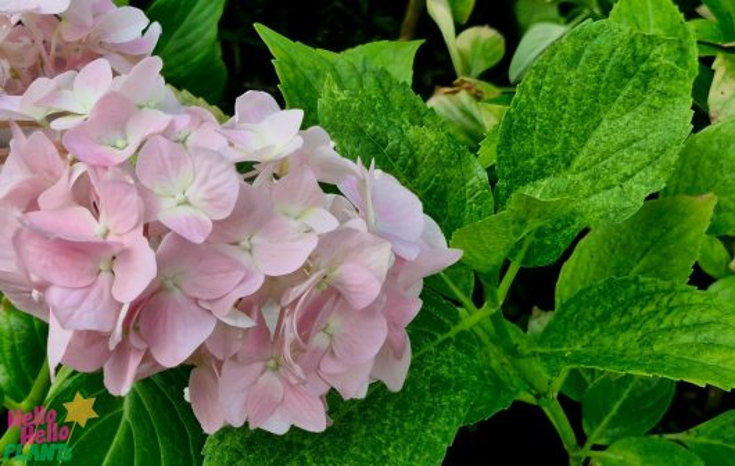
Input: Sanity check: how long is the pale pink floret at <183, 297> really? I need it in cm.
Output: 4.1cm
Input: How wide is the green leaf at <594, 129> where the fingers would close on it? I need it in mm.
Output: 64mm
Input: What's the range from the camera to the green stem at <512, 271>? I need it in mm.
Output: 572mm
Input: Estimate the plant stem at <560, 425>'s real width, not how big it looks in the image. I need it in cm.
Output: 0.6cm
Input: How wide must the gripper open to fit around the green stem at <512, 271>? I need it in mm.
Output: 4mm
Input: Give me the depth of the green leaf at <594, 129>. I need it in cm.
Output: 55.2cm
